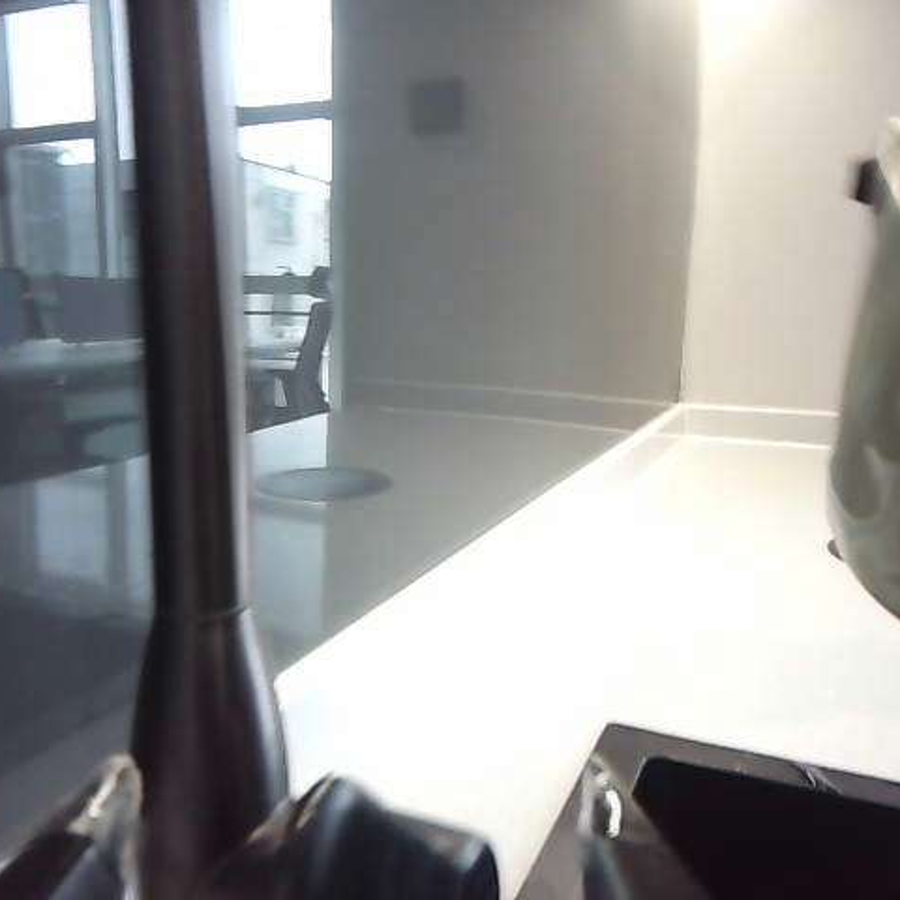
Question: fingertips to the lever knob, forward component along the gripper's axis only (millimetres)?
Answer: ~30 mm

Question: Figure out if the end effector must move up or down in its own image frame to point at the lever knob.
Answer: down

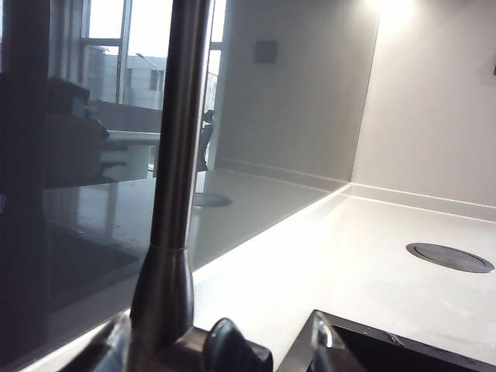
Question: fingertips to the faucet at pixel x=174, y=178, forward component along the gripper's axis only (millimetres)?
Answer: ~109 mm

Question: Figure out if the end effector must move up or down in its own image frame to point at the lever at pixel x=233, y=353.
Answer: down

